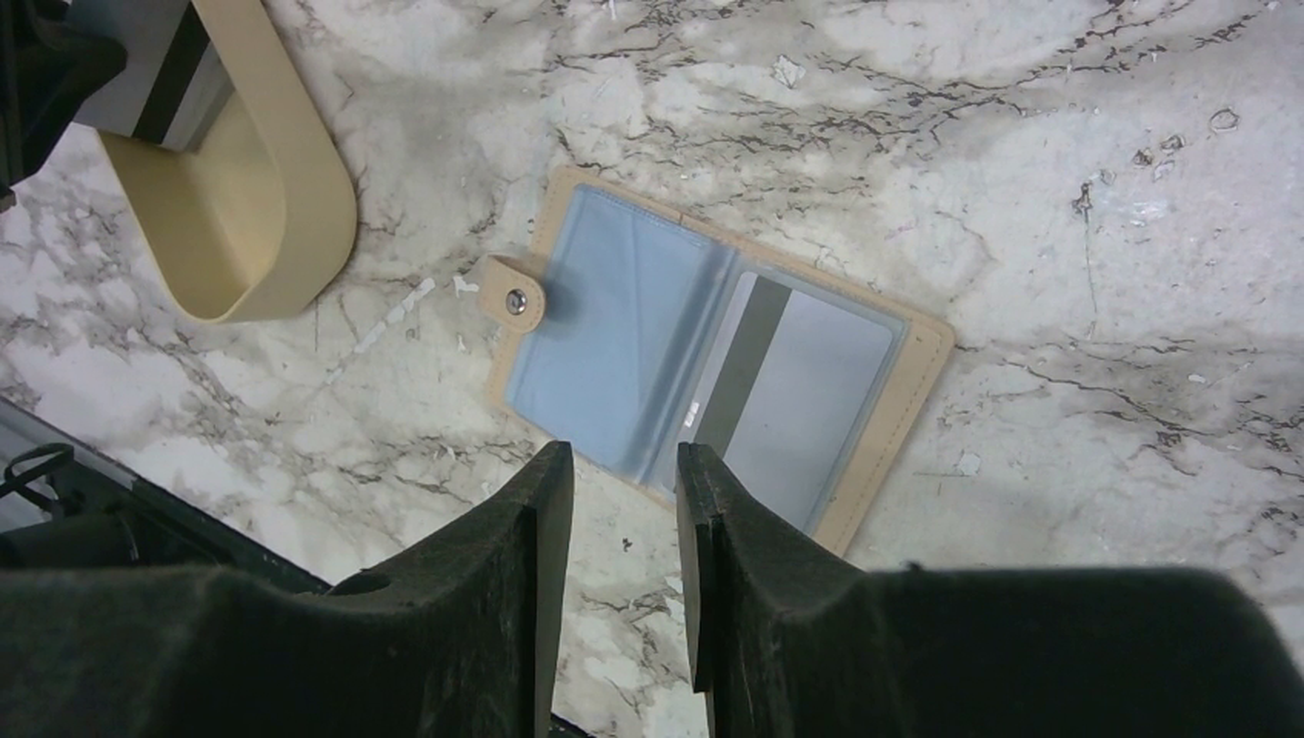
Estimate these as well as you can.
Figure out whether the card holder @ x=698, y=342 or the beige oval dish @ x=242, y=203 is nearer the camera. card holder
